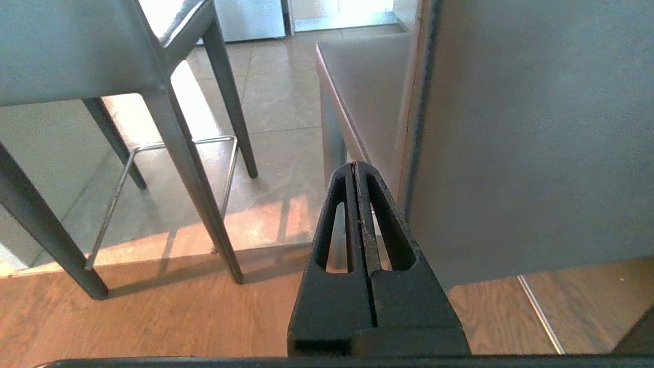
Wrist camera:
- What's the straight distance from the spot at [113, 179] over to the spot at [228, 232]?
[A] 0.256m
[B] 0.541m
- B
- For this image, determine the depth of the spot at [113, 179].
[A] 0.251m
[B] 2.447m
[C] 1.145m
[D] 0.536m
- C
- The spot at [626, 207] — depth?
[A] 0.697m
[B] 0.096m
[C] 0.360m
[D] 0.185m
- D
- Tell which is farther away: the spot at [579, 79] or the spot at [223, 235].
[A] the spot at [579, 79]
[B] the spot at [223, 235]
- B
- Range to the spot at [228, 232]?
[A] 0.939m
[B] 0.180m
[C] 0.312m
[D] 0.541m
- A
- Work out how far the spot at [272, 279] is from the camera's viewpoint.
[A] 0.821m
[B] 0.389m
- A
- Give me the direct distance from the spot at [223, 235] to the spot at [579, 79].
[A] 1.388m
[B] 0.679m
[C] 0.971m
- B
